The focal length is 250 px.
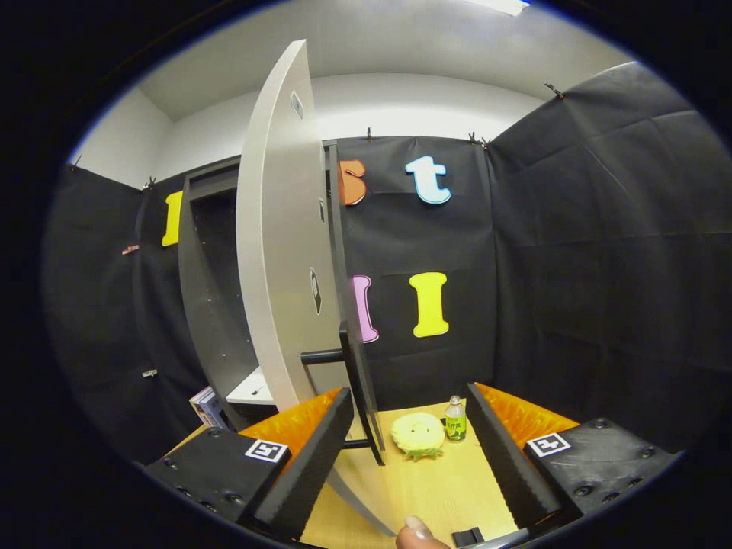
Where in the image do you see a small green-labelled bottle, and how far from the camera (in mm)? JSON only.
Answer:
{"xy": [455, 421], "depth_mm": 569}

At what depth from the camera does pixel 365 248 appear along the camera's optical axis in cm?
103.9

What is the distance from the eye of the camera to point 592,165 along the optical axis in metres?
0.431

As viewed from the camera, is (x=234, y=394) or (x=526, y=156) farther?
(x=526, y=156)

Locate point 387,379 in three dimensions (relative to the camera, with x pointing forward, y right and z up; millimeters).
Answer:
(1038, 84, -543)

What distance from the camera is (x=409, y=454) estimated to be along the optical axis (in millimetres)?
518

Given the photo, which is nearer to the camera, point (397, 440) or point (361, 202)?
point (397, 440)

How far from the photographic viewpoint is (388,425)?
718mm

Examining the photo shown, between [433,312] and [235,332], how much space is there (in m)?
0.781

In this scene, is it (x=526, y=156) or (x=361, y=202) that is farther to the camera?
(x=361, y=202)

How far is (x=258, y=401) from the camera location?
471 mm

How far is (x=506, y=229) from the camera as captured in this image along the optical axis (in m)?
0.920

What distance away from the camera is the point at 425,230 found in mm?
1030

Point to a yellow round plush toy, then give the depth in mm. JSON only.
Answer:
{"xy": [418, 435], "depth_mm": 568}

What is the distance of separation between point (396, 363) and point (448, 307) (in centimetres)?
36.6

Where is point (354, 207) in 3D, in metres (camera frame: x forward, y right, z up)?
(1.038, -0.058, 0.331)

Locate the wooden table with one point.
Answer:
(439, 487)

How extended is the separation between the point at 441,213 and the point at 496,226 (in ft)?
0.857

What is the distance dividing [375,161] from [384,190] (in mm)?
174

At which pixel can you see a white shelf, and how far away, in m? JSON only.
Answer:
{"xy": [252, 388], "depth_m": 0.549}

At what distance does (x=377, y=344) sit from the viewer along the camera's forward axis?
1.038m

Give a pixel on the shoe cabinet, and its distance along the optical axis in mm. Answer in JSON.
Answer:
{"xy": [211, 305], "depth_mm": 575}
